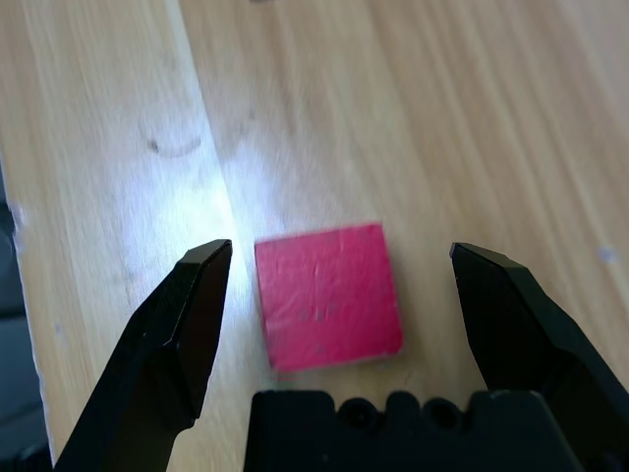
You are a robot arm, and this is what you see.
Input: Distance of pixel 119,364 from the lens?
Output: That's 73 mm.
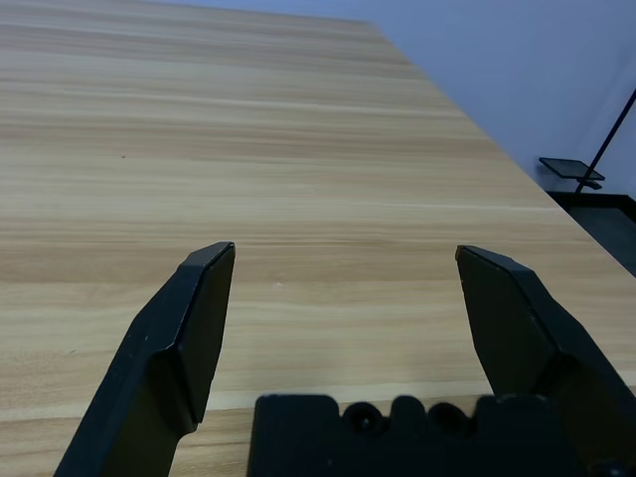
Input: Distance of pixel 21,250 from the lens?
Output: That's 235 mm.
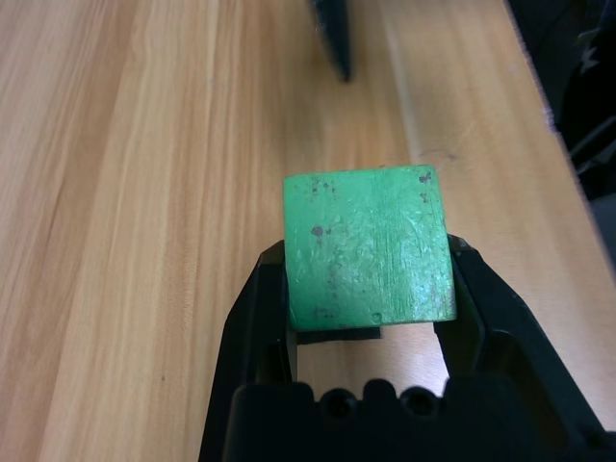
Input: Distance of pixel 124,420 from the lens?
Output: That's 201 mm.
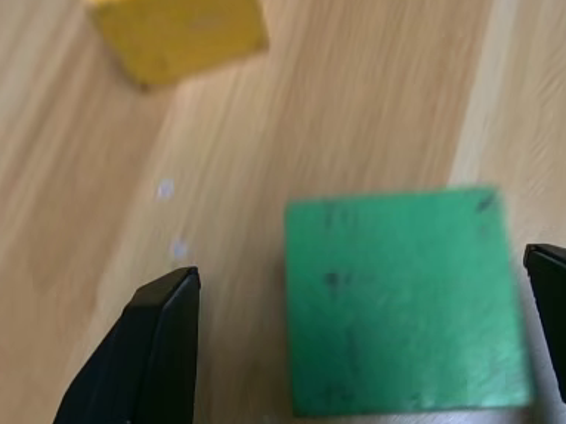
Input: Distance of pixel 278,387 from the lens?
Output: That's 141 mm.
